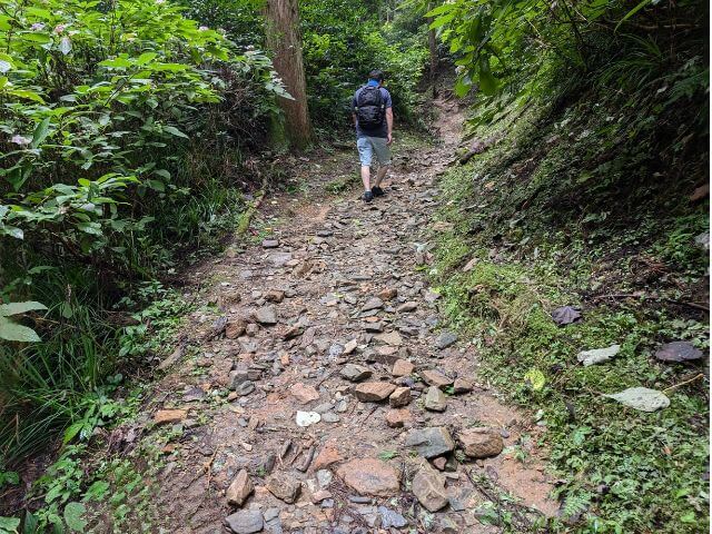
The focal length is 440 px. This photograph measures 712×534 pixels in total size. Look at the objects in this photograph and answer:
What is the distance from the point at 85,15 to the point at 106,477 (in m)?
4.17

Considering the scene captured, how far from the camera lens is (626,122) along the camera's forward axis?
3.45m

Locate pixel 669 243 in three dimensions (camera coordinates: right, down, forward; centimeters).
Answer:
(184, -14, 258)

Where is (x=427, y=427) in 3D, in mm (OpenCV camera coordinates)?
(417, 934, 2543)

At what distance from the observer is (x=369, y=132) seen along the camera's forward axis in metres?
7.53

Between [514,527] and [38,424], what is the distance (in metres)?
3.10

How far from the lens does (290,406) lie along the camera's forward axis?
117 inches

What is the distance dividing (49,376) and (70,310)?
0.52 meters

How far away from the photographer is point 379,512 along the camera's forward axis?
6.90 feet

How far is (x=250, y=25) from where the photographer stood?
9.54 m

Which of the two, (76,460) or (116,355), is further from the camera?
(116,355)

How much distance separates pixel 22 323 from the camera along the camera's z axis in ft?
10.9

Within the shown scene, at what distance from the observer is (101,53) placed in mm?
4707

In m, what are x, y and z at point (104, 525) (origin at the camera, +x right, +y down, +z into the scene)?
(-1.34, 1.38, 2.33)

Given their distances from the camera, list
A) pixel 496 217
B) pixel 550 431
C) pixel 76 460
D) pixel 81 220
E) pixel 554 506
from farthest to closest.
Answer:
pixel 496 217 > pixel 81 220 > pixel 76 460 > pixel 550 431 > pixel 554 506

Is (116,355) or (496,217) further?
(496,217)

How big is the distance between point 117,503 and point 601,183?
384 centimetres

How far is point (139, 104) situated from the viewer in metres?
4.62

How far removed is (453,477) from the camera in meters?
2.23

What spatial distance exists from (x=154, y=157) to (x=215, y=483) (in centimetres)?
414

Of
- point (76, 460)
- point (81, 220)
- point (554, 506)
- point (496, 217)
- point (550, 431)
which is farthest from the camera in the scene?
point (496, 217)

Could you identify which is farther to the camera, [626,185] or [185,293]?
[185,293]

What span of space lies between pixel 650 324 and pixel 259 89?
7.16 meters
